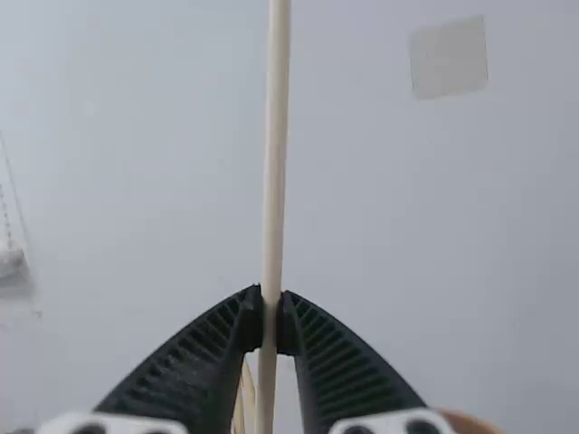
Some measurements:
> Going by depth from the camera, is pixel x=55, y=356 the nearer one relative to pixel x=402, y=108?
Nope
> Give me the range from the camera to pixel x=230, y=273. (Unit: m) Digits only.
0.425
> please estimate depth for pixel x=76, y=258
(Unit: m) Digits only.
0.486
